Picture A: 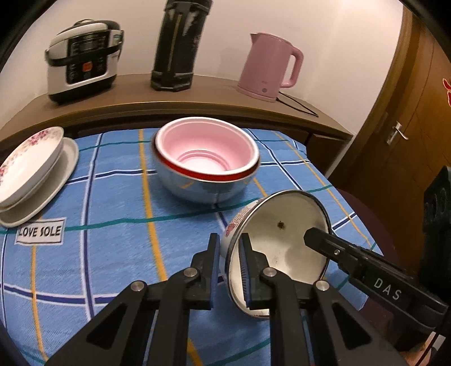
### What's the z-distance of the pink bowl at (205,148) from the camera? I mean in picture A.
24.1 centimeters

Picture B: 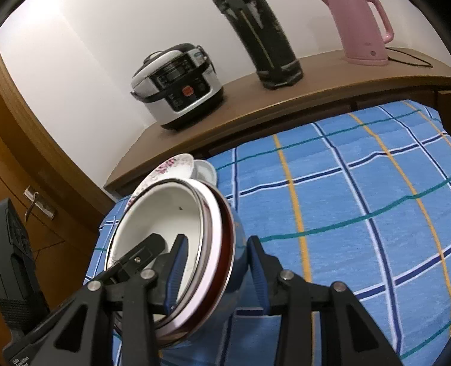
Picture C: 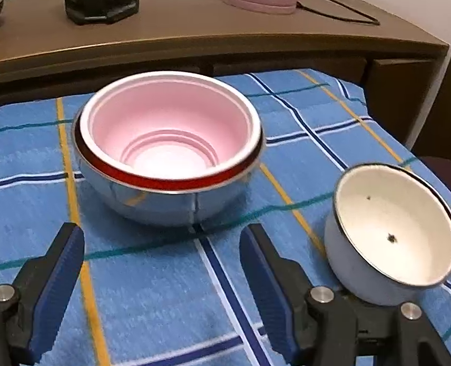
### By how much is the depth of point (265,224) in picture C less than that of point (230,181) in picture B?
5.7 centimeters

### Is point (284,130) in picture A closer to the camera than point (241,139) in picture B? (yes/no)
No

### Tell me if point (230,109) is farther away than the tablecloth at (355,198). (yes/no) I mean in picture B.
Yes

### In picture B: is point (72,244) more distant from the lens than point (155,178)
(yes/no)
Yes

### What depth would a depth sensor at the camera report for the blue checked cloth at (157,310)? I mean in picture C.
17.5 centimeters

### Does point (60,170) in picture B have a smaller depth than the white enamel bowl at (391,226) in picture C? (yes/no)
No

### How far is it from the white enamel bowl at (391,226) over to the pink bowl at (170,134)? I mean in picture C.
20.0 centimeters

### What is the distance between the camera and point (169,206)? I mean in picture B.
15.4 centimeters

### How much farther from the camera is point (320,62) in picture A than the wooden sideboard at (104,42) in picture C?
36.3 centimeters

